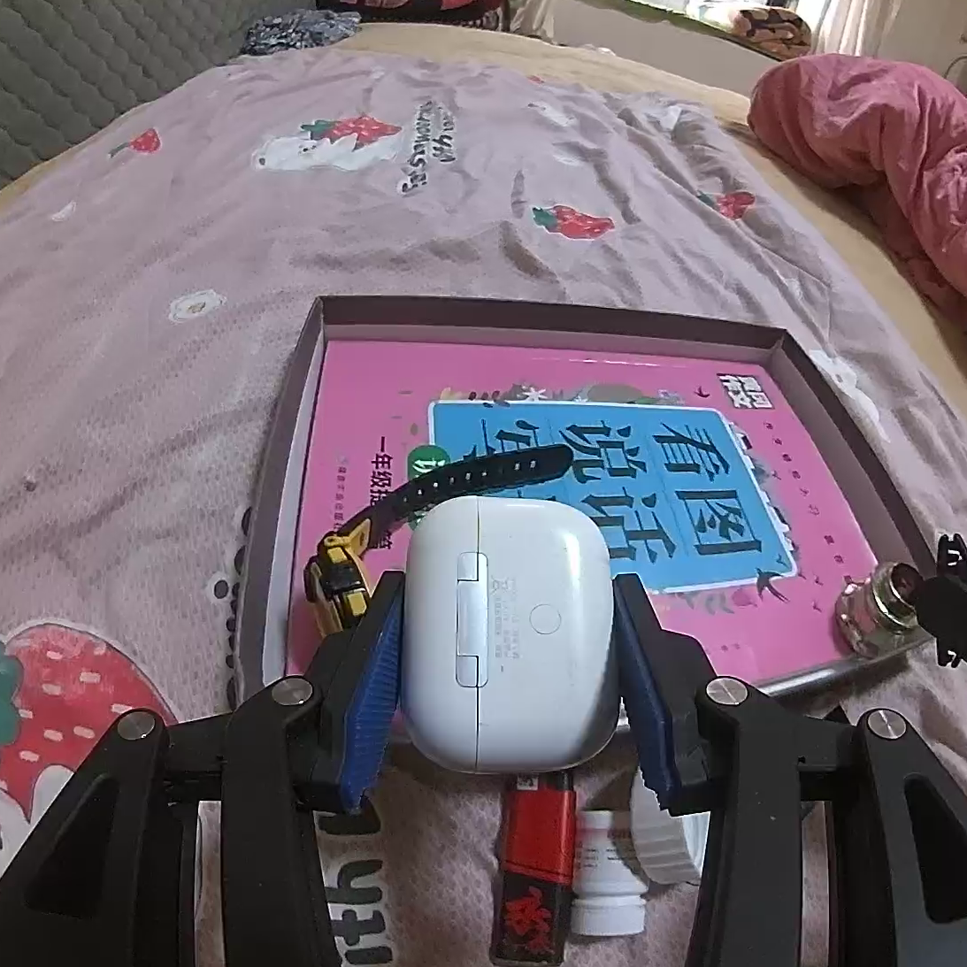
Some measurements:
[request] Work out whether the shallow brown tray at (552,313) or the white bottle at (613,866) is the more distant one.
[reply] the shallow brown tray
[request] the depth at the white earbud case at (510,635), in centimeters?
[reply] 10.0 centimeters
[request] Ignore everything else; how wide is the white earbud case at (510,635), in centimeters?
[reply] 4.1 centimeters
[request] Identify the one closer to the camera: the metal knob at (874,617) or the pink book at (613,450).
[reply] the metal knob
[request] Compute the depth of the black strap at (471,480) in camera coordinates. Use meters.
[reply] 0.231 meters
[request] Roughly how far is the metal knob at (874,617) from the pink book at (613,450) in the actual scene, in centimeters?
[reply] 15.3 centimeters
